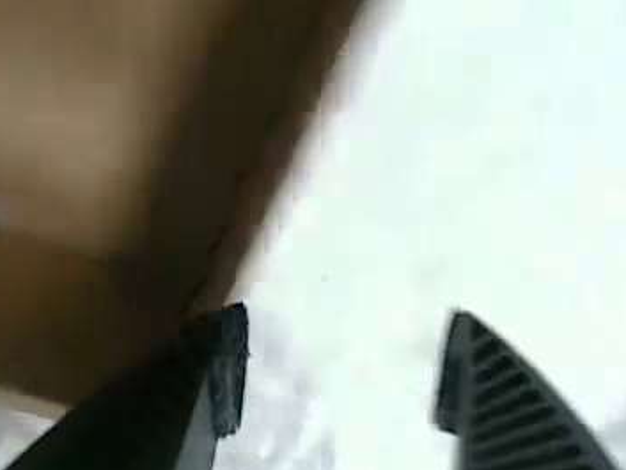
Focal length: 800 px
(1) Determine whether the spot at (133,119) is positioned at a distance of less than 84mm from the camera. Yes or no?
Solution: no
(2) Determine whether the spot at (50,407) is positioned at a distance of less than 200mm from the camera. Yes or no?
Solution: yes
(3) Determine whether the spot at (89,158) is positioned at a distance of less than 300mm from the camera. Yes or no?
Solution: yes
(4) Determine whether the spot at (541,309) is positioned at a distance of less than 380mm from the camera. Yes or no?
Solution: yes
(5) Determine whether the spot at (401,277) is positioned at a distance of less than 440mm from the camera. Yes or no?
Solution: yes
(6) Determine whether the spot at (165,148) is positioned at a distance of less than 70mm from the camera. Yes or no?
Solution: no
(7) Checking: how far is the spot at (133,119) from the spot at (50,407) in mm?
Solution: 61
